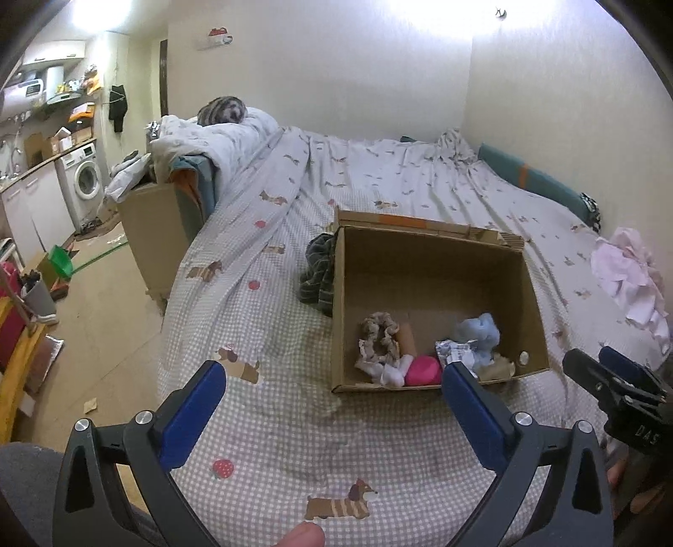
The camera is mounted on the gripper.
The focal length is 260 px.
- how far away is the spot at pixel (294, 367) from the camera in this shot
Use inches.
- 12.7 in
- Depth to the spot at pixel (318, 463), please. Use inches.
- 8.9 in
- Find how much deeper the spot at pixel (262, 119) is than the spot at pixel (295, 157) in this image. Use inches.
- 6.9 in
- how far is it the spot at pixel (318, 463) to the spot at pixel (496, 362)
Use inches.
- 10.7 in
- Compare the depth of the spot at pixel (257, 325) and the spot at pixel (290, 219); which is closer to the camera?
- the spot at pixel (257, 325)
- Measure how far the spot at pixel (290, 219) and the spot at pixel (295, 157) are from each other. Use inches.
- 15.1 in
